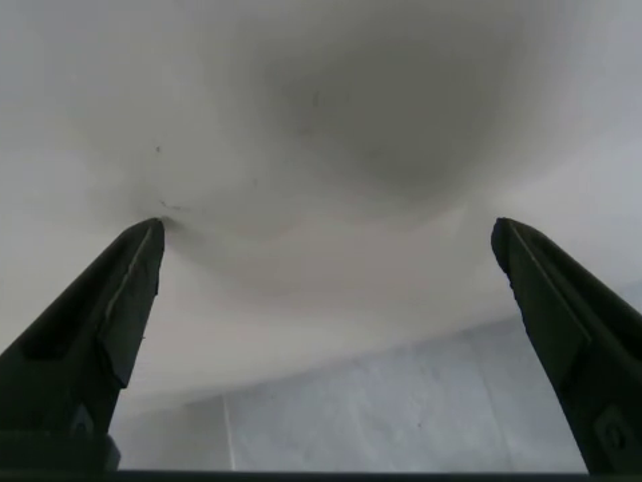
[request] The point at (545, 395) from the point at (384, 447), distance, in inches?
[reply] 10.6in or so.
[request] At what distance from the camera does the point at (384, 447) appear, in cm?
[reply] Somewhere near 72.1cm.
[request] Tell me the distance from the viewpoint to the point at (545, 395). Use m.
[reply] It's roughly 0.591m from the lens.
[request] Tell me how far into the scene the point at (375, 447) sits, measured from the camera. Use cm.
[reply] Depth: 73.1cm.
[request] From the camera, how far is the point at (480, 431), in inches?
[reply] Roughly 25.1in.
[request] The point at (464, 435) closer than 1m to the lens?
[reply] yes
